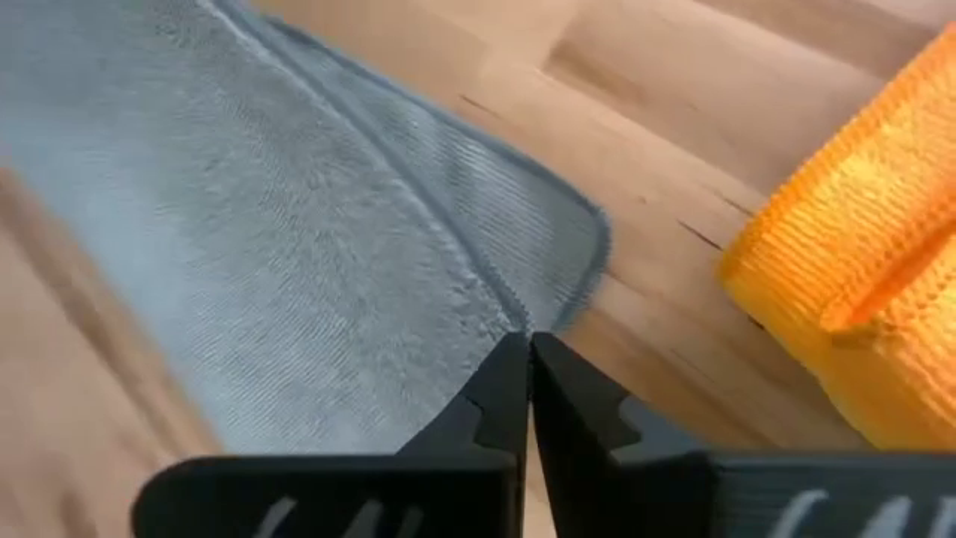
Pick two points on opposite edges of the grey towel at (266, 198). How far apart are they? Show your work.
Physical span: about 16.0 cm
Edges: (172, 370), (344, 59)
Span in the image = sqrt((344 - 172)^2 + (370 - 59)^2) = 355 px
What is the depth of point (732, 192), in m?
0.148
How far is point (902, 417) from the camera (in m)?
0.085
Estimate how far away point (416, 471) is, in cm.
3.4
